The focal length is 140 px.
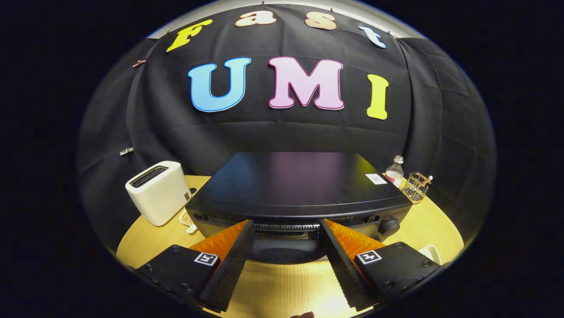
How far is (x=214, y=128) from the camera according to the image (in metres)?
0.66

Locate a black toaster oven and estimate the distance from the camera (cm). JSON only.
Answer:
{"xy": [299, 185], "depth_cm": 20.6}

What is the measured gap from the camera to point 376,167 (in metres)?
0.79

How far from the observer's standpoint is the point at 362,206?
15.2 centimetres

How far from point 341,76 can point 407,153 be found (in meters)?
0.75

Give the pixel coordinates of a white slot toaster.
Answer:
(158, 191)

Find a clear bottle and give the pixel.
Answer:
[395, 170]

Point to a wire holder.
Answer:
(416, 186)

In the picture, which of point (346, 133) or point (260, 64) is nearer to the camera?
point (260, 64)

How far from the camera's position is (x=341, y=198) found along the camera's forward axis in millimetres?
173

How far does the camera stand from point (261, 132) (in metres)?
0.69

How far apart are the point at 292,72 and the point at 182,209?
80.3cm

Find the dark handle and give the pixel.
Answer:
(285,250)

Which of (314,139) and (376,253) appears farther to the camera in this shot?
(314,139)

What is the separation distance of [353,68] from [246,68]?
1.790 ft

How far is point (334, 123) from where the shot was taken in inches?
26.64

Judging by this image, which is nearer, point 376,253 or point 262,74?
point 376,253

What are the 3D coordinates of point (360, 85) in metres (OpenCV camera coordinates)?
(0.409, -0.455, 0.594)

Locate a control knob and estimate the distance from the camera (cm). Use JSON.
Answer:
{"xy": [390, 225], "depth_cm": 14.3}

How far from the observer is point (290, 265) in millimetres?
217

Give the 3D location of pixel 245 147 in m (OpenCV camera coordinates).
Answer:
(-0.183, -0.070, 0.709)

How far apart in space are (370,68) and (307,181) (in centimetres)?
85.0

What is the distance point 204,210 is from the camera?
5.97 inches
